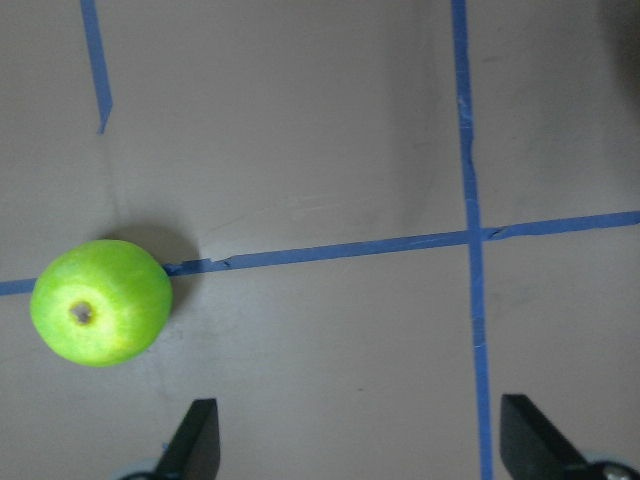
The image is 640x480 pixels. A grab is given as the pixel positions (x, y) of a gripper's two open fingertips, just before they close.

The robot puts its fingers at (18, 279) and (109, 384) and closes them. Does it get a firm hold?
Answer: No

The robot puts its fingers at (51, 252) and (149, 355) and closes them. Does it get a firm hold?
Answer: Yes

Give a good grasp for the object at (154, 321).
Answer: [[59, 244], [153, 352]]

